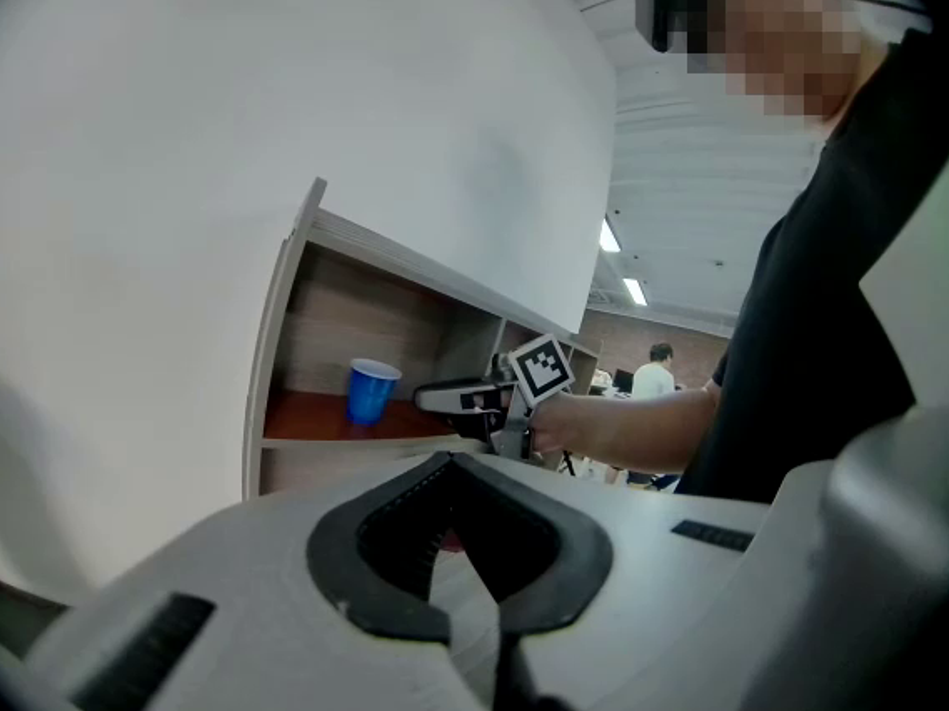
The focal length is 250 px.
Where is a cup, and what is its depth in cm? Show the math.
Position in the image: (371, 393)
Edge pixels: (349, 389), (390, 396)
Apparent span = sqrt((390 - 349)**2 + (396 - 389)**2) = 42 px
Real span ~ 5.7 cm
Depth = focal length * real span / apparent span = 250 * 5.7 / 42 = 33.9 cm
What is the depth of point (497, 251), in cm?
54.9
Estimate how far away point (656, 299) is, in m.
4.074
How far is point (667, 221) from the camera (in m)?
2.013
